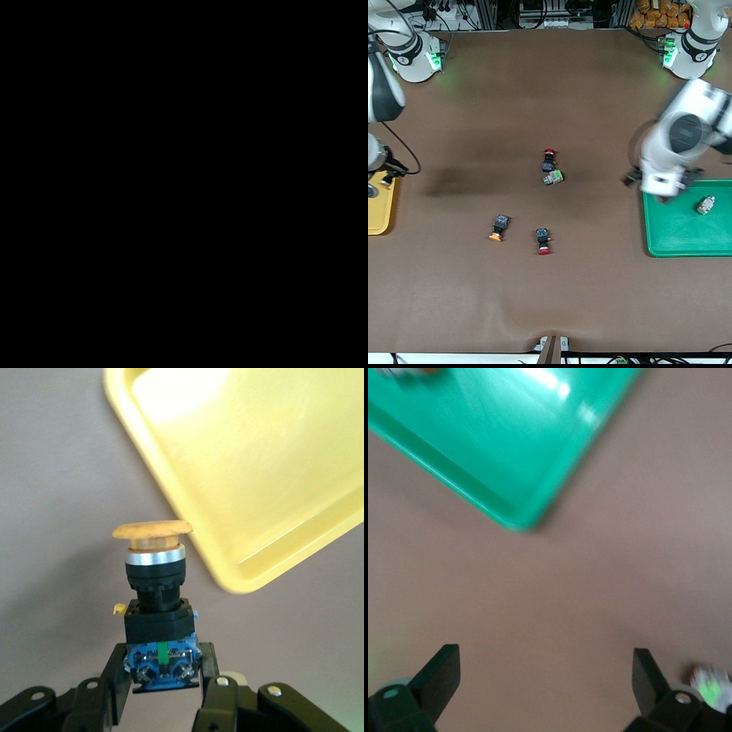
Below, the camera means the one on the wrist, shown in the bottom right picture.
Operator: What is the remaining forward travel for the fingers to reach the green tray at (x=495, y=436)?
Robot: The fingertips would come level with the green tray at (x=495, y=436) after a forward move of 17.0 cm.
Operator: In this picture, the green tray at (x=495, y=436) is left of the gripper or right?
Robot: Aligning the TCP with the green tray at (x=495, y=436) requires a shift to the left.
